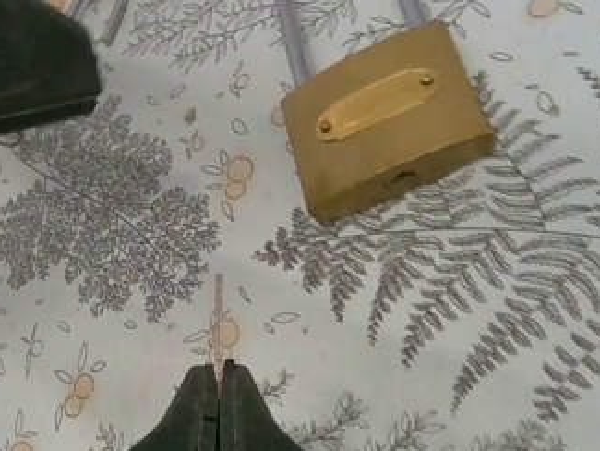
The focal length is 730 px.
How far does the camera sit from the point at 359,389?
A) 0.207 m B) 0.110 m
A

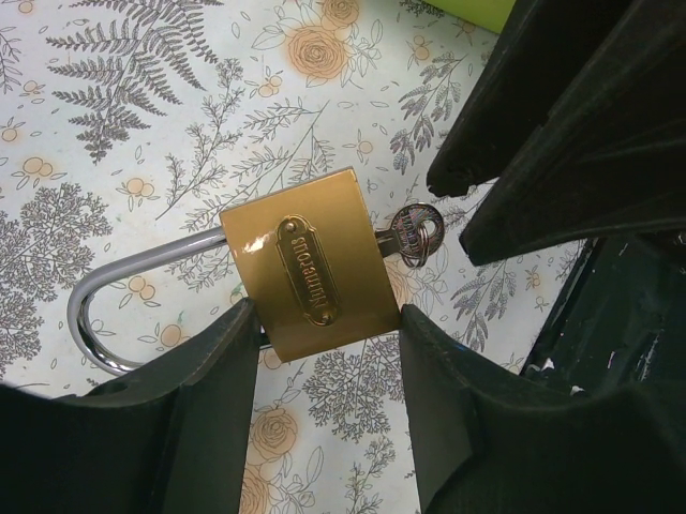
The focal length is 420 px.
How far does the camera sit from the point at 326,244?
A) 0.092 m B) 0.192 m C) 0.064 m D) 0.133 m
D

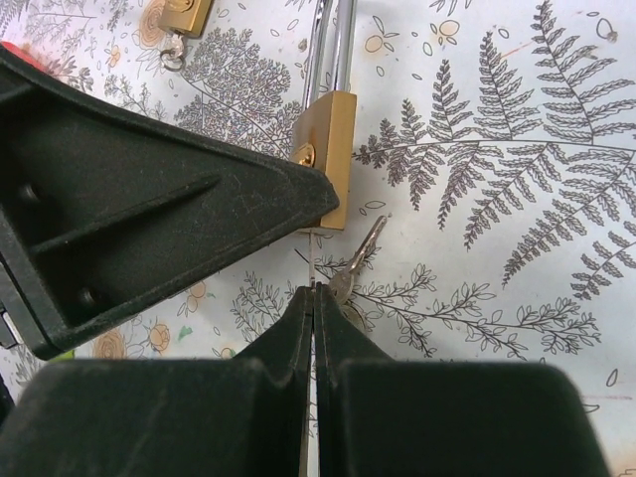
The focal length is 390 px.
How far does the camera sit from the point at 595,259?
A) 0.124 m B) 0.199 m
A

